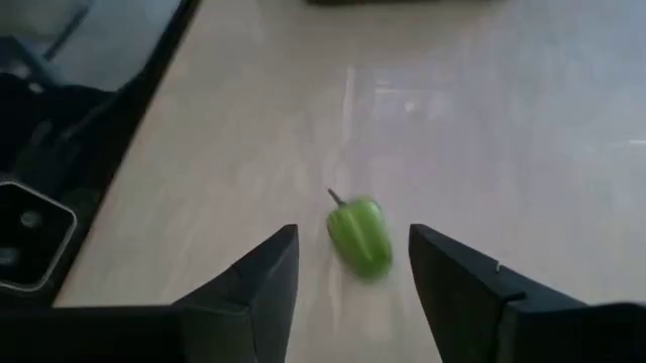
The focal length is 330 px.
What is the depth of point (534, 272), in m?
0.151
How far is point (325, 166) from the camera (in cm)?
19.1
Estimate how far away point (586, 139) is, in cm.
18.3
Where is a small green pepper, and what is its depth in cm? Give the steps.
Position in the image: (360, 235)
Opposite edges: (349, 200), (370, 279)
Size in the image = √((370 - 349)² + (279 - 200)²) = 82 px
Real size ≈ 3.8 cm
Distance = focal length × real size / size in the image = 330 × 3.8 / 82 = 15.3 cm
